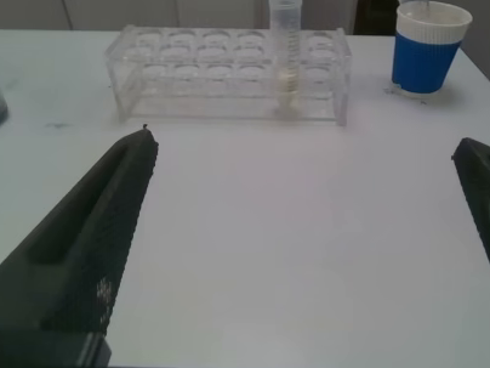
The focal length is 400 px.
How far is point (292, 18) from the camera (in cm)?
36.4
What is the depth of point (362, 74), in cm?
50.3
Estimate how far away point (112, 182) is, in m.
0.097
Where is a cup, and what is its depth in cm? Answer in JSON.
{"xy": [433, 22], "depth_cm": 43.4}
